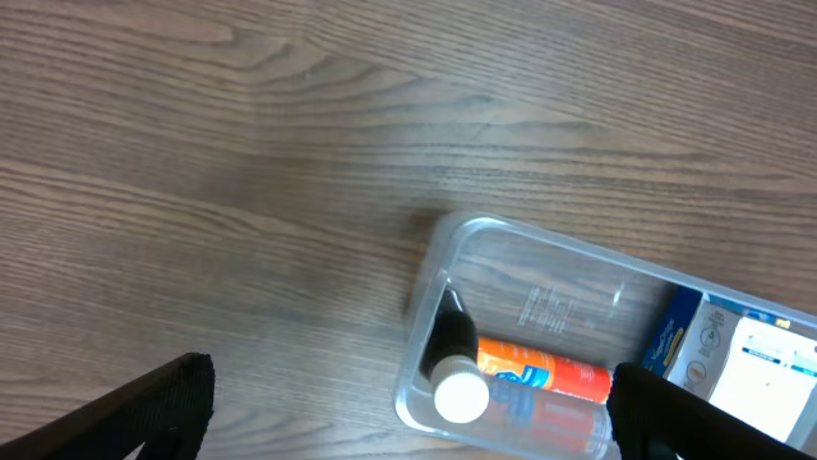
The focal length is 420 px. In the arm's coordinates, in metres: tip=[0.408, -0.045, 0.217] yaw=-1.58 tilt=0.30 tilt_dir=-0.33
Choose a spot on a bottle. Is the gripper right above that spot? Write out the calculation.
Bottle: pixel (449, 369)
Going straight down, the gripper lands at: (380, 225)
Error right in the picture ≈ 0.035 m
Error up in the picture ≈ -0.062 m
Picture right, in the arm's axes = (cos(yaw), sin(yaw)) = (cos(-1.58), sin(-1.58)) = (-0.009, -1.000)
Picture up, in the arm's axes = (-sin(yaw), cos(yaw)) = (1.000, -0.009)
Move = error right * picture right + error up * picture up = 0.035 * (-0.009, -1.000) + (-0.062) * (1.000, -0.009) = (-0.062, -0.034) m
Goal = tip + move = (0.408, -0.045) + (-0.062, -0.034) = (0.346, -0.079) m
Length of the move = sqrt((-0.062)^2 + (-0.034)^2) = 0.071 m
Lined up (within 0.02 m)? 0.071 >= 0.02, so no
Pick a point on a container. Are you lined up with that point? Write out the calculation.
Container: pixel (566, 298)
Going straight down, the gripper lands at: (380, 225)
Error right in the picture ≈ 0.153 m
Error up in the picture ≈ -0.061 m
Picture right, in the arm's axes = (cos(yaw), sin(yaw)) = (cos(-1.58), sin(-1.58)) = (-0.009, -1.000)
Picture up, in the arm's axes = (-sin(yaw), cos(yaw)) = (1.000, -0.009)
Move = error right * picture right + error up * picture up = 0.153 * (-0.009, -1.000) + (-0.061) * (1.000, -0.009) = (-0.062, -0.152) m
Goal = tip + move = (0.408, -0.045) + (-0.062, -0.152) = (0.346, -0.197) m
Length of the move = sqrt((-0.062)^2 + (-0.152)^2) = 0.164 m
Lined up (within 0.02 m)? 0.164 >= 0.02, so no
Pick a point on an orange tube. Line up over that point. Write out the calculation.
Orange tube: pixel (529, 366)
Going straight down, the gripper lands at: (380, 225)
Error right in the picture ≈ 0.112 m
Error up in the picture ≈ -0.104 m
Picture right, in the arm's axes = (cos(yaw), sin(yaw)) = (cos(-1.58), sin(-1.58)) = (-0.009, -1.000)
Picture up, in the arm's axes = (-sin(yaw), cos(yaw)) = (1.000, -0.009)
Move = error right * picture right + error up * picture up = 0.112 * (-0.009, -1.000) + (-0.104) * (1.000, -0.009) = (-0.105, -0.111) m
Goal = tip + move = (0.408, -0.045) + (-0.105, -0.111) = (0.303, -0.156) m
Length of the move = sqrt((-0.105)^2 + (-0.111)^2) = 0.153 m
Already lined up (within 0.02 m)? 0.153 >= 0.02, so no
